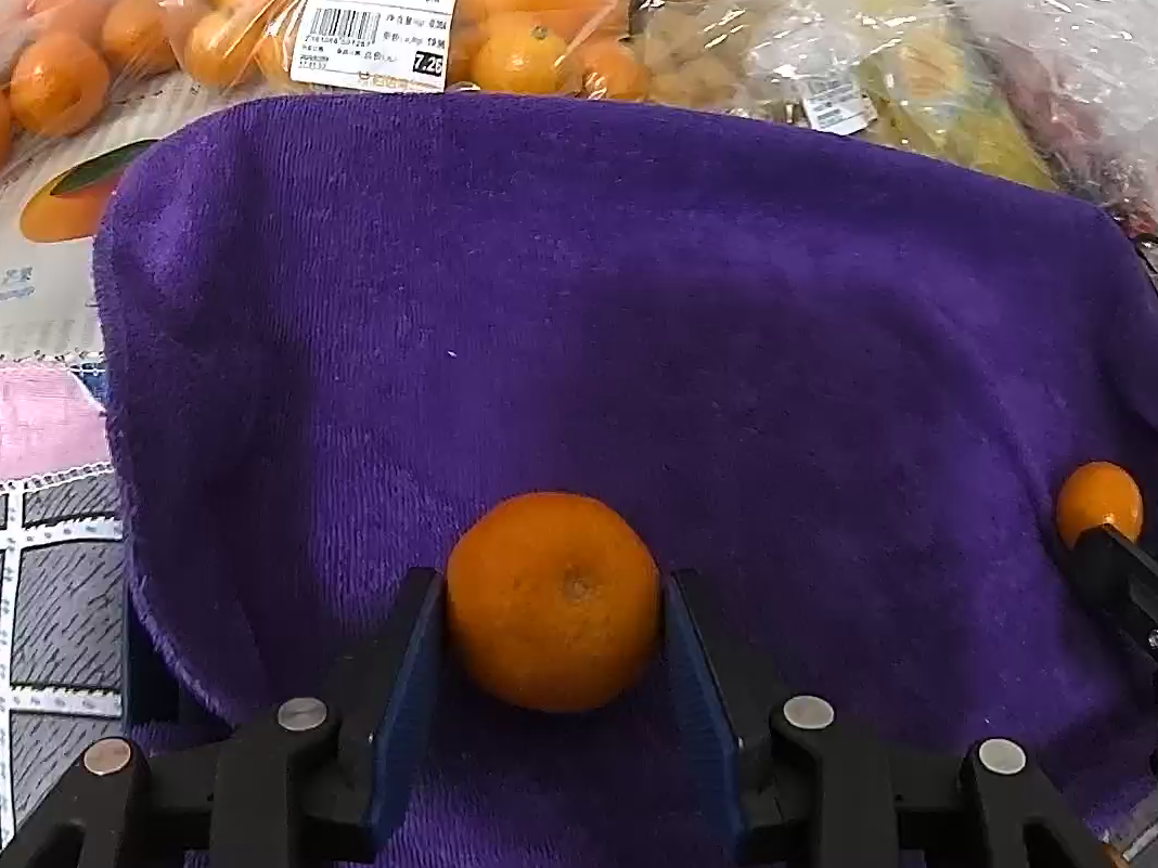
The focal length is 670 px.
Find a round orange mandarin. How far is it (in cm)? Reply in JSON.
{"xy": [552, 600], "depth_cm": 10.5}
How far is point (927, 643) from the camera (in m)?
0.146
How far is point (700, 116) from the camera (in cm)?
17.0
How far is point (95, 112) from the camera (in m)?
0.183
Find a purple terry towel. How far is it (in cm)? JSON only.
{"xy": [620, 316], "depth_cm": 17.3}
